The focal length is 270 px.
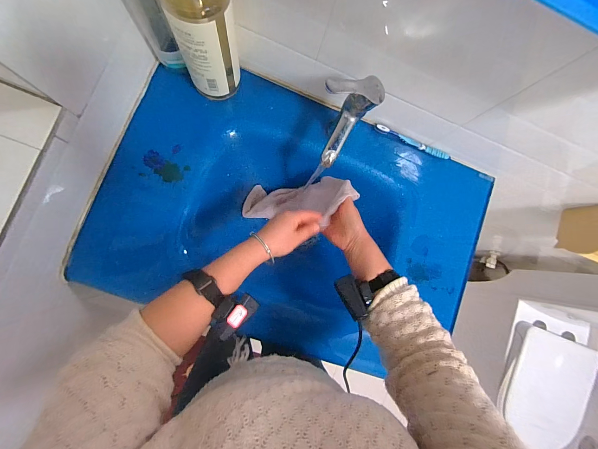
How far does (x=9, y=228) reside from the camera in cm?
36.3

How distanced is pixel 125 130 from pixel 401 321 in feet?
1.953

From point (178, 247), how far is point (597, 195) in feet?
3.043

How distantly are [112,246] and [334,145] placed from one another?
46.5cm

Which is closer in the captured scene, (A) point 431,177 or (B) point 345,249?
(B) point 345,249

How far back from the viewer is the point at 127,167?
0.516 meters

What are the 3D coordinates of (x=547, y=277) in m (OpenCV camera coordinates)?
(0.972, 0.208, 1.044)

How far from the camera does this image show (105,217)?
510 mm

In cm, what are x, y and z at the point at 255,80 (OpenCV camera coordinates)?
(-9.0, -30.3, 55.8)

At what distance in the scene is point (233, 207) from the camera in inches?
24.48

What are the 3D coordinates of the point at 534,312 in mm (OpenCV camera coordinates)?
(962, 359, 1089)

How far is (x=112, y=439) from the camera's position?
0.670 ft

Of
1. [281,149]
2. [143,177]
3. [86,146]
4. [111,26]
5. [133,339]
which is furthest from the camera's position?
[281,149]

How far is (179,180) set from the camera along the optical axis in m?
0.540

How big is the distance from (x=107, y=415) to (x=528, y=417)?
1415mm

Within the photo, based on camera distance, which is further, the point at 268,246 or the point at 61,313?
the point at 61,313

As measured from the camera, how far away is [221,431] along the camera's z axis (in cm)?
22.4

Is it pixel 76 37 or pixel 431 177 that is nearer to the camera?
pixel 76 37

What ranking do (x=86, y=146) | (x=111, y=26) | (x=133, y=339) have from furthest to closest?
(x=86, y=146) → (x=111, y=26) → (x=133, y=339)

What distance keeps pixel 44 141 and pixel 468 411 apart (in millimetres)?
611

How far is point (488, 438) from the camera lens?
245mm

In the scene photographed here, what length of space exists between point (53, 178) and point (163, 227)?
18.6 centimetres

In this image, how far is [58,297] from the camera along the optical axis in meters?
0.506
